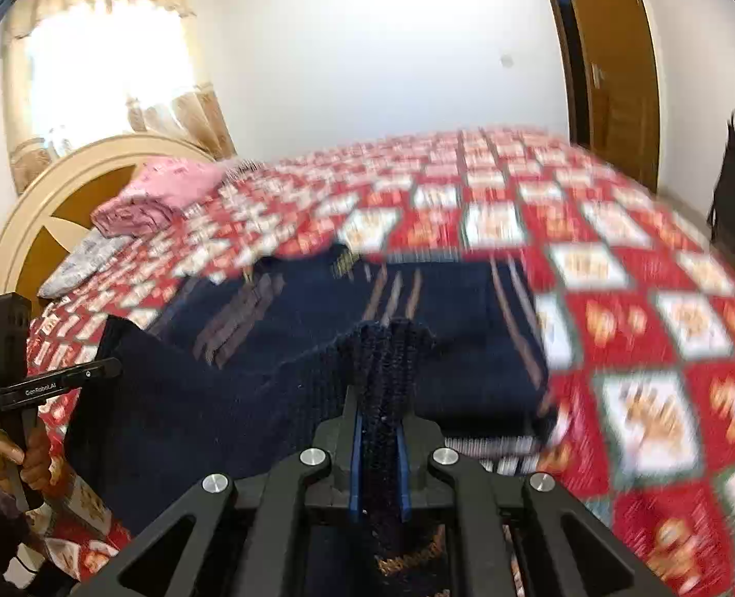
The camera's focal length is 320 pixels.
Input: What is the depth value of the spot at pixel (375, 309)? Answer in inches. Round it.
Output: ~11in
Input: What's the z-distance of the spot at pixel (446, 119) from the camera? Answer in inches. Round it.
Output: ~76in
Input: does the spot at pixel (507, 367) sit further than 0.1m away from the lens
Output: yep
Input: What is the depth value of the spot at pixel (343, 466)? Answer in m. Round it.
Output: ~0.07m
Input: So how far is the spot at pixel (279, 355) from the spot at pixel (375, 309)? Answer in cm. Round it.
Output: ~9cm
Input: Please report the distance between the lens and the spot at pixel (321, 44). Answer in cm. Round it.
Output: ~169cm
